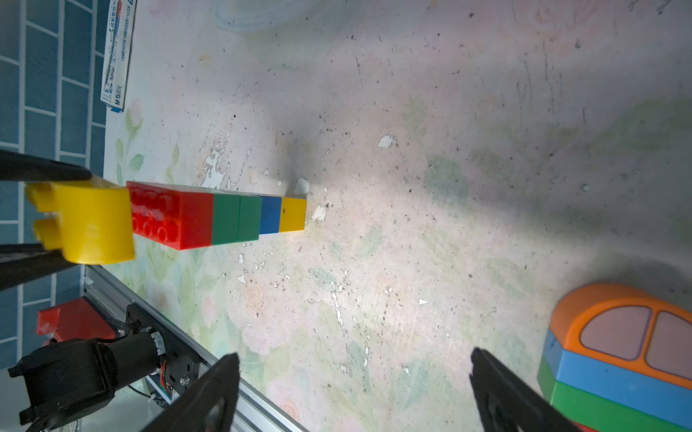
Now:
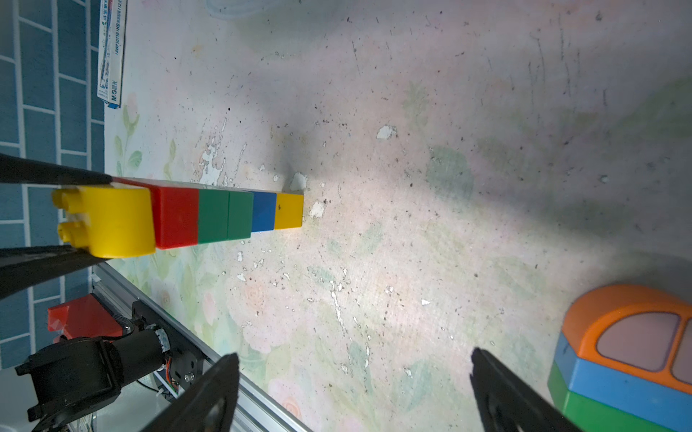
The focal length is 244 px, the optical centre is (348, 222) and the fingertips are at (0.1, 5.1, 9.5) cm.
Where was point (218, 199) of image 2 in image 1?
[230, 203]
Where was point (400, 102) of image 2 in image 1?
[401, 114]
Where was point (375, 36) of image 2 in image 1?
[377, 53]
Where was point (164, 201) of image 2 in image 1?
[183, 205]
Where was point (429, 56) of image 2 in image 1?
[428, 73]
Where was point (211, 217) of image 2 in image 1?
[223, 220]
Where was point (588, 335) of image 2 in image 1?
[572, 329]
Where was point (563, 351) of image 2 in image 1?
[551, 345]
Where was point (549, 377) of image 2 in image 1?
[539, 371]
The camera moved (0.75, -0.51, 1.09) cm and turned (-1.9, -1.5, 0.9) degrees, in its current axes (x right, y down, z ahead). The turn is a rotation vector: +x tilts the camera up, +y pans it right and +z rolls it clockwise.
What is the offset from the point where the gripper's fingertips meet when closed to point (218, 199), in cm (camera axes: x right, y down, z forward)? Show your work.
Match in image 1: (230, 203)
Lens distortion: small
With the camera's turn undone = (230, 203) rotated by (1.9, 1.5, -0.9) degrees = (237, 197)
Disparity in x = 237 - 218 = 19 px
Pixels from centre = 237 - 348 = -111 px
Depth = (focal length × move right - pixels from centre × move ahead) / disparity = (244 × 0.75 - (-111) × 1.09) / 19 = (183 - (-120.99)) / 19 = 303.99 / 19 = 16.0 cm
Right of the camera = (x - centre x) × depth / focal length = (218 - 348) × 16.0 / 244 = -8.5 cm
Down from the camera = (y - centre y) × depth / focal length = (199 - 222) × 16.0 / 244 = -1.5 cm
Offset = (right, down, depth) - fingertips = (-8.5, -1.5, 16.0) - (0.1, 5.1, 9.5) = (-8.6, -6.6, 6.5) cm
Is that point where the fingertips would close? no
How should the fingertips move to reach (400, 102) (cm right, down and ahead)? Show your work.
Match in image 1: (401, 114)
Lens distortion: small
With the camera's turn undone = (401, 114) rotated by (1.9, 1.5, -0.9) degrees = (407, 103)
Disparity in x = 407 - 400 = 7 px, too small to triangulate
Depth by eye ≈ 19.9 cm
Right of the camera ≈ 4.3 cm
Down from the camera ≈ -9.2 cm
Offset = (right, down, depth) - fingertips = (4.3, -9.2, 19.9) - (0.1, 5.1, 9.5) = (4.2, -14.3, 10.4) cm
Is that point where the fingertips would close? no
